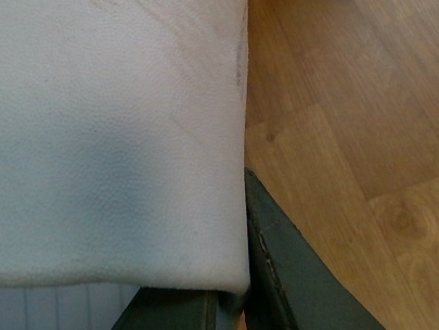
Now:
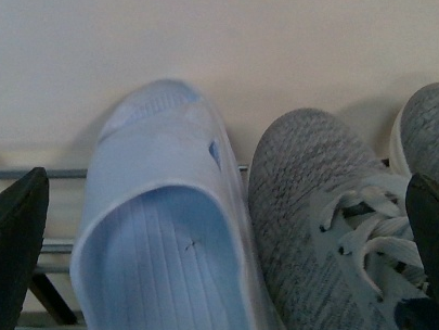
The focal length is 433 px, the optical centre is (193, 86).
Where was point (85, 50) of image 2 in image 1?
out of view
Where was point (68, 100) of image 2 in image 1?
out of view
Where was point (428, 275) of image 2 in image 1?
on the gripper
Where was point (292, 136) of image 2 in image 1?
out of view
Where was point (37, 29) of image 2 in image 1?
out of view
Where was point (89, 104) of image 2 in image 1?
out of view
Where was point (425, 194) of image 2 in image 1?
on the gripper
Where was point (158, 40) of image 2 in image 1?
out of view
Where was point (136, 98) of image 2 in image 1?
out of view
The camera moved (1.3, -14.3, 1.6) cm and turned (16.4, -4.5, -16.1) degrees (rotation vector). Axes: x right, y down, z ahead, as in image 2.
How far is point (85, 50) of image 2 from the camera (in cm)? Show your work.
Match in image 1: out of view, so can't triangulate
Depth ≈ 29.4 cm
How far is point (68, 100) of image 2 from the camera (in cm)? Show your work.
Match in image 1: out of view, so can't triangulate
Depth ≈ 32.4 cm
